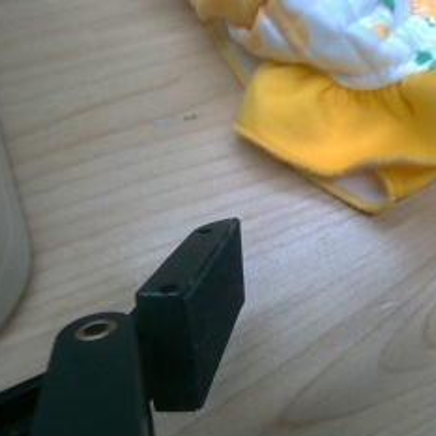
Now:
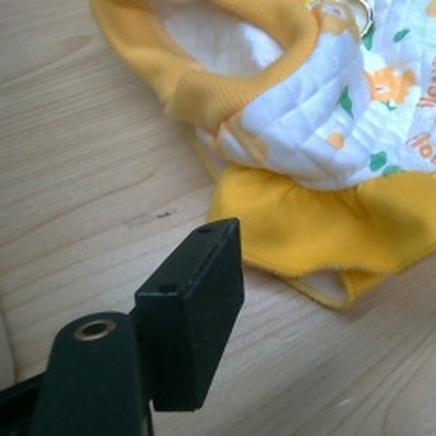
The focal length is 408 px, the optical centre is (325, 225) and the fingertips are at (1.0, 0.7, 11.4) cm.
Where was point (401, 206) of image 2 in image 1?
out of view
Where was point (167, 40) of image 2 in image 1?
out of view
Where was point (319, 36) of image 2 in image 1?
out of view
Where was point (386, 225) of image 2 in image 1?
[433, 116]
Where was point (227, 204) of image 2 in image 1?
[260, 98]
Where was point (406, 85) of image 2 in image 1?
out of view
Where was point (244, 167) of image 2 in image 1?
[279, 63]
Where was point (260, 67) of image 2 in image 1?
out of view
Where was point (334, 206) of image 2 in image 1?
[373, 106]
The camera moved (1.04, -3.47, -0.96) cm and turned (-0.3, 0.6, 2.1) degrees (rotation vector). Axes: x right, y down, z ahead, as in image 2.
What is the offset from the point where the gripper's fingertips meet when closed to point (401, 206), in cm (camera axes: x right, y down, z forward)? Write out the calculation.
Match in image 1: out of view, so can't triangulate
Estimated depth ~ 12.7 cm
Right of the camera = (x - centre x) * depth / focal length = (401 - 325) * 12.7 / 408 = 2.4 cm
Down from the camera = (y - centre y) * depth / focal length = (206 - 225) * 12.7 / 408 = -0.6 cm
From the fingertips = (right, down, depth) - fingertips = (2.4, -0.6, 12.7) - (1.0, 0.7, 11.4) = (1.4, -1.3, 1.3) cm
Between the fingers? no
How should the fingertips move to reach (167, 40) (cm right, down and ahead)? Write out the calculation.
Match in image 1: out of view, so can't triangulate
Estimated depth ~ 18.2 cm
Right of the camera = (x - centre x) * depth / focal length = (167 - 325) * 18.2 / 408 = -7.0 cm
Down from the camera = (y - centre y) * depth / focal length = (40 - 225) * 18.2 / 408 = -8.3 cm
From the fingertips = (right, down, depth) - fingertips = (-7.0, -8.3, 18.2) - (1.0, 0.7, 11.4) = (-8.0, -9.0, 6.8) cm
Between the fingers? no
